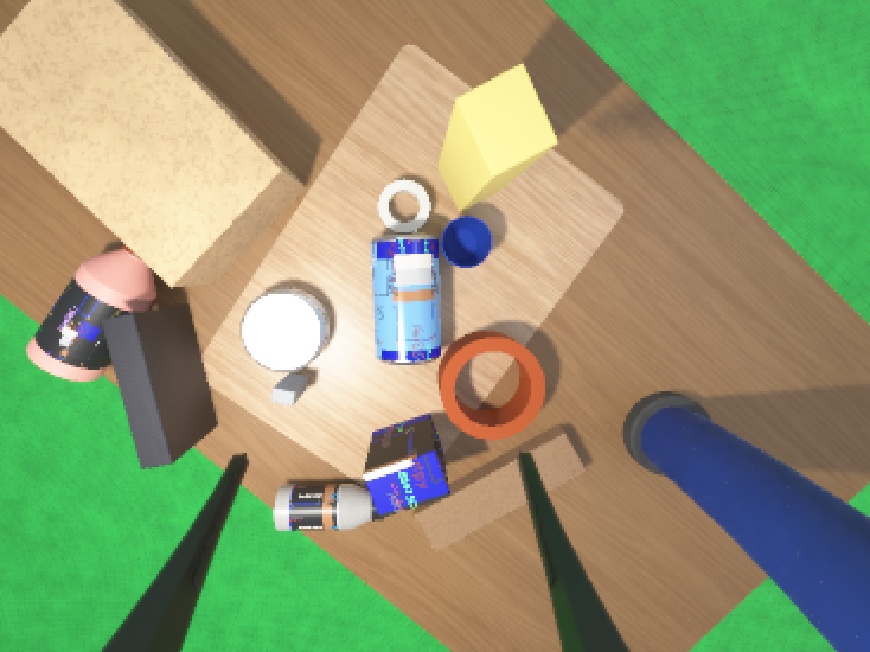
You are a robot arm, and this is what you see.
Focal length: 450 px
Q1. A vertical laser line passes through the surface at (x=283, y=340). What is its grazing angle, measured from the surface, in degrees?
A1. 90°.

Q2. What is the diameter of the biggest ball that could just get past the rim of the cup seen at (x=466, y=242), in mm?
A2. 47 millimetres.

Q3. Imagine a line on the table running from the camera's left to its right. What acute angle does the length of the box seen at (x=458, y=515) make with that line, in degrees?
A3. 30°.

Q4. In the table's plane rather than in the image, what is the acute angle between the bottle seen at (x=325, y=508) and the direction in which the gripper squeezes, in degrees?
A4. 1°.

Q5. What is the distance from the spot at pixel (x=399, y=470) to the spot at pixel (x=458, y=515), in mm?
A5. 134 millimetres.

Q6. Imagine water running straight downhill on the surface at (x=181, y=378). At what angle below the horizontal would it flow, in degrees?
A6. 90°.

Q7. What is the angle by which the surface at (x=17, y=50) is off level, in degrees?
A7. 0°.

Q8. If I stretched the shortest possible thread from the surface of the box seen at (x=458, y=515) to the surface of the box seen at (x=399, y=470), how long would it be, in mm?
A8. 40 millimetres.

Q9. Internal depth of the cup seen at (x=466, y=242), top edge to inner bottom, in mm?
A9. 41 millimetres.

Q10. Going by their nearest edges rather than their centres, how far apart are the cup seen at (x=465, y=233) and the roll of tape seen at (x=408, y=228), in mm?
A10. 22 millimetres.

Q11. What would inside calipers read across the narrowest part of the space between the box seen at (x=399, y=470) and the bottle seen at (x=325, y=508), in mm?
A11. 18 millimetres.

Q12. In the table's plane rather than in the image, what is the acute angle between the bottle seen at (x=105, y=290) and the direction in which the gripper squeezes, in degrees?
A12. 52°.

